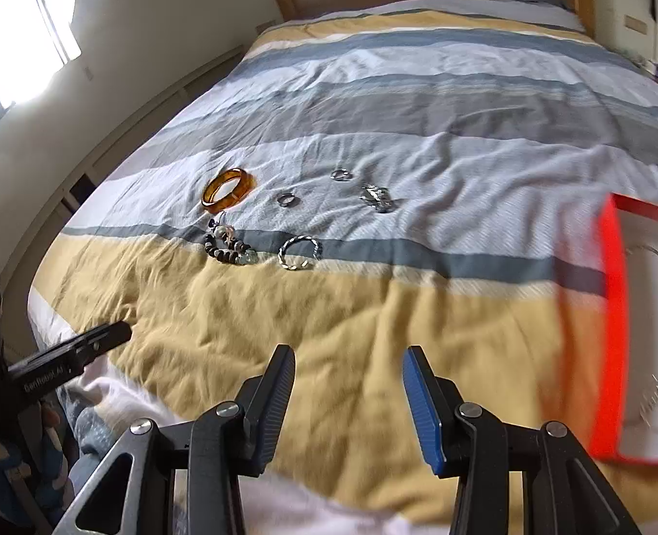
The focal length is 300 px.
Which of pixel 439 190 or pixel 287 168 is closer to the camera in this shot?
pixel 439 190

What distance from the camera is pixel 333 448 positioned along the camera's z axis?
159mm

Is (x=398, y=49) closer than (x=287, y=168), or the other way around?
(x=287, y=168)

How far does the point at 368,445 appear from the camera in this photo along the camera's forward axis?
0.16m

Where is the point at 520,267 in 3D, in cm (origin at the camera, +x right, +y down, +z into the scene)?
(14.3, -0.1, 19.1)

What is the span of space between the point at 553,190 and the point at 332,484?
1.002 ft

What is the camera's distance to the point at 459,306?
195 mm

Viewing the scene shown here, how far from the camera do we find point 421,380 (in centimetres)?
9.0

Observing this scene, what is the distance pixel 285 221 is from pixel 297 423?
0.20 meters

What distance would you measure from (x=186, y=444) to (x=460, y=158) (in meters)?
0.33

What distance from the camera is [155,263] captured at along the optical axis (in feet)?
1.05

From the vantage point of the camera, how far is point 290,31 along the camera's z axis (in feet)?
3.74

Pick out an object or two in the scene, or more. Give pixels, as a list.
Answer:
- twisted silver bangle (300, 252)
- red box (613, 333)
- window (7, 43)
- amber bangle (227, 189)
- dark beaded bracelet (229, 248)

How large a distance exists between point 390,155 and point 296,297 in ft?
0.66

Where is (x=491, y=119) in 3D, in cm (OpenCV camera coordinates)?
(20.9, -19.7, 31.5)

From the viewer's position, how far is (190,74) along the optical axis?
1441 millimetres

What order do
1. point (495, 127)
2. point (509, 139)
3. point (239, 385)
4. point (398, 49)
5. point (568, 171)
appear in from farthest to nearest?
point (398, 49)
point (495, 127)
point (509, 139)
point (568, 171)
point (239, 385)

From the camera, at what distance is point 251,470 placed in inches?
2.24
